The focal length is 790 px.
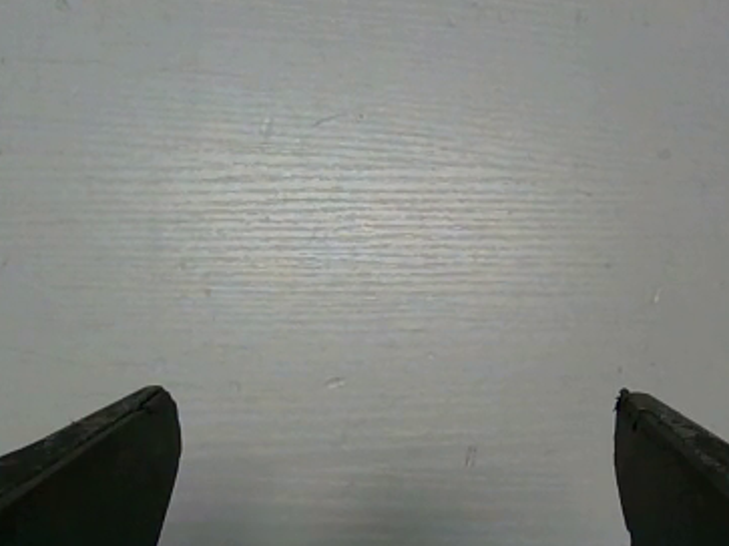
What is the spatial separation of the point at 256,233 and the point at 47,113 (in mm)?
73

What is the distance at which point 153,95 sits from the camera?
0.835 ft

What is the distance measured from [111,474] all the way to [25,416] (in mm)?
136

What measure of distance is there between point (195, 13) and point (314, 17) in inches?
1.47

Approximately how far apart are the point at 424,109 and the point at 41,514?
0.19 m

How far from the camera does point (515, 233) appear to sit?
25.8cm

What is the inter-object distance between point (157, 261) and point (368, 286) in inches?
2.57

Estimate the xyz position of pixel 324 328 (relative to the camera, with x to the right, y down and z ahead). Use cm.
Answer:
(-1.2, 1.8, 25.0)

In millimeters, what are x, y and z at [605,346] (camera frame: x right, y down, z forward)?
(80, 24, 256)

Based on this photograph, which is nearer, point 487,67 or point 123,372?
point 123,372

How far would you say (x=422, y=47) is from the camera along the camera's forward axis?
0.864 feet

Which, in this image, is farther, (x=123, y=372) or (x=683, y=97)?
(x=683, y=97)

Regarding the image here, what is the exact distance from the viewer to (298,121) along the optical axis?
25.7 centimetres

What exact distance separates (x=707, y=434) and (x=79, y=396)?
0.620ft

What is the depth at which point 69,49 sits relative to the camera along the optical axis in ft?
0.83

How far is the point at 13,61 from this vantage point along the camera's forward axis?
0.827ft

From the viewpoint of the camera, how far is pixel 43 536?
0.10 metres

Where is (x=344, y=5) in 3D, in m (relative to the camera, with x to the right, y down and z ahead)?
(-0.006, -0.087, 0.263)

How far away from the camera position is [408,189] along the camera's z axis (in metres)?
0.26

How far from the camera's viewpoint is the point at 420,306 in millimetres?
253

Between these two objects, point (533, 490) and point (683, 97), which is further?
point (683, 97)
